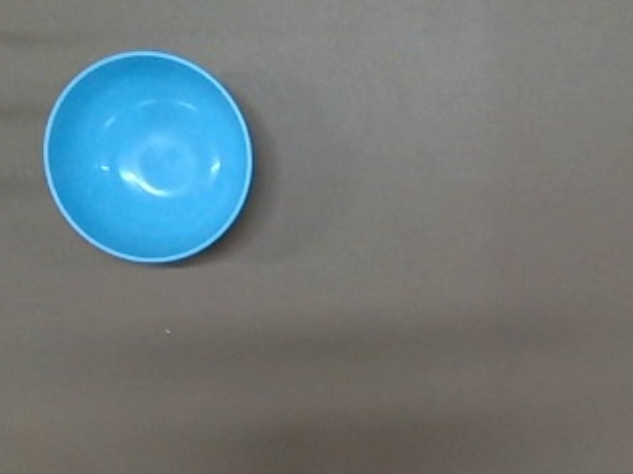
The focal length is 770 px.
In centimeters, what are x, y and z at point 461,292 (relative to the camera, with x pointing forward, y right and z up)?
(55.5, 10.6, -4.1)

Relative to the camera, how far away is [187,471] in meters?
0.58

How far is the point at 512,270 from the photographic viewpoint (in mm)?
552

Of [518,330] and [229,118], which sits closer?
[229,118]

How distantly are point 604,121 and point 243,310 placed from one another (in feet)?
0.96

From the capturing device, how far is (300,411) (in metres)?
0.57

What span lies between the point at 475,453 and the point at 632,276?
17.5cm

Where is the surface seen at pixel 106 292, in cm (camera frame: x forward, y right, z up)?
(56.8, -15.2, -4.1)

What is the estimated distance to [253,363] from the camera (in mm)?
567

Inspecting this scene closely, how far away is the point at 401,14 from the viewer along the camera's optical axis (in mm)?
542

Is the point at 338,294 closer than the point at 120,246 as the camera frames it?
No

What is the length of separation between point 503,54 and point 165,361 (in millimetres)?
328

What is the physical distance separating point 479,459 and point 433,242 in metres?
0.17

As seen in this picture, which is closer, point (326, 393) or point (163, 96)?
point (163, 96)

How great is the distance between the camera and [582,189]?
1.788 feet

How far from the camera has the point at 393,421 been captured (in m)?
0.56

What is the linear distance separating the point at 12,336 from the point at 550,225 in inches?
15.79

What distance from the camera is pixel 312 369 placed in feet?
1.85

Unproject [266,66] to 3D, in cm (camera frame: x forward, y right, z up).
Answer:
(55.0, -3.4, 11.8)

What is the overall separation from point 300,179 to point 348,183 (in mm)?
34

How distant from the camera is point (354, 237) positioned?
556 millimetres
